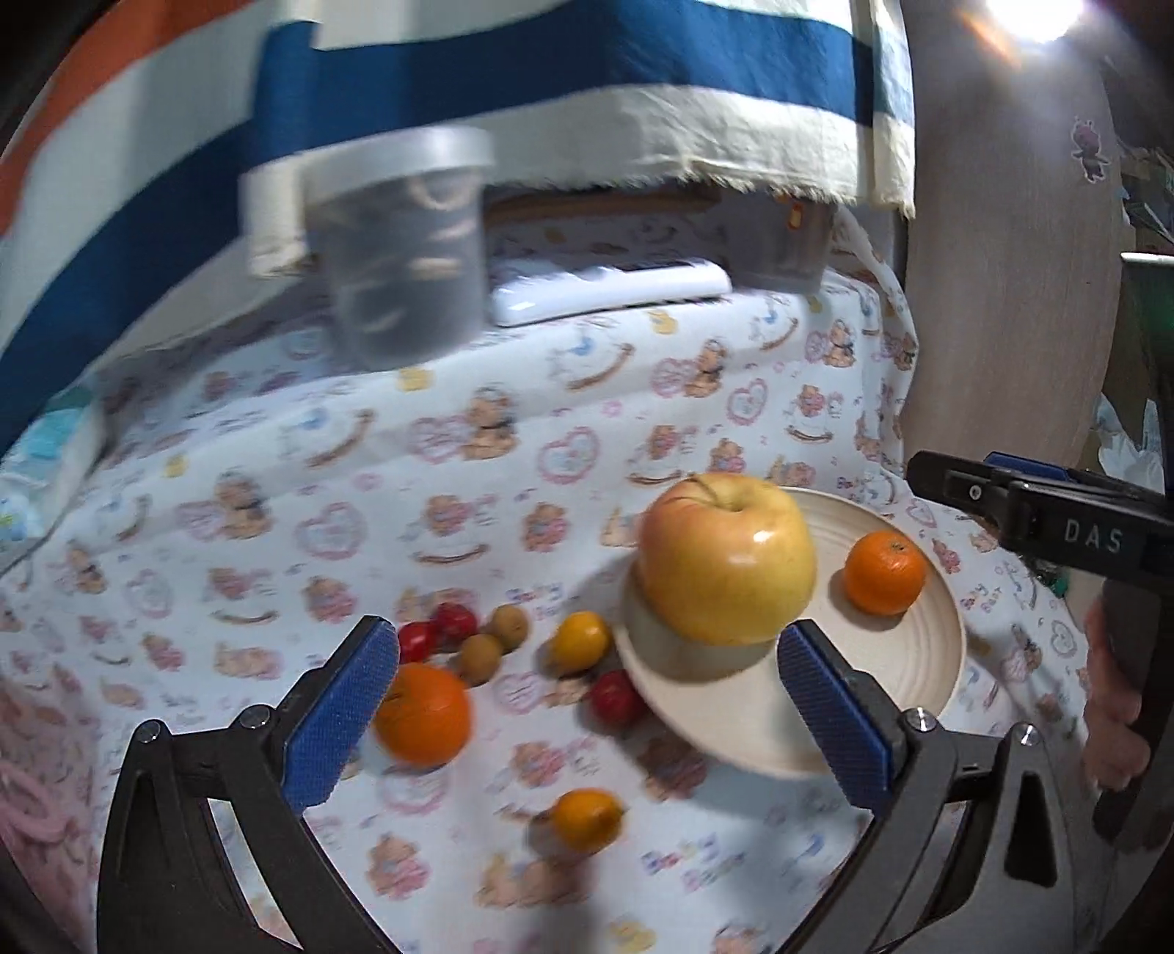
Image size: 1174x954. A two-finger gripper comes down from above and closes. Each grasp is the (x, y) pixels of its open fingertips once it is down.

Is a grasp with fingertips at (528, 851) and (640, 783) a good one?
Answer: Yes

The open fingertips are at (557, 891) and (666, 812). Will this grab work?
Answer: No

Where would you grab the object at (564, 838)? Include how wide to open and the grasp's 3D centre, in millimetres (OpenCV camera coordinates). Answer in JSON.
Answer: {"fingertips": [[533, 845], [648, 804]], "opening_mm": 50, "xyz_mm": [3, 137, 146]}

